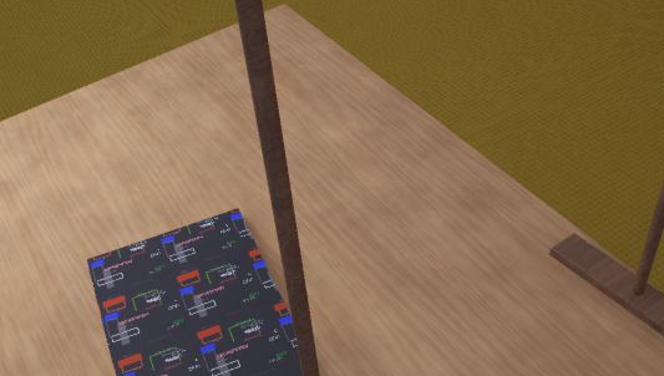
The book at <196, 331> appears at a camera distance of 69.2 cm.
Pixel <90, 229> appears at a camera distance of 81.6 cm.
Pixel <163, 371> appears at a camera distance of 66.2 cm.
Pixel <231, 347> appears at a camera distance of 67.6 cm.
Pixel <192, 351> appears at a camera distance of 67.6 cm.
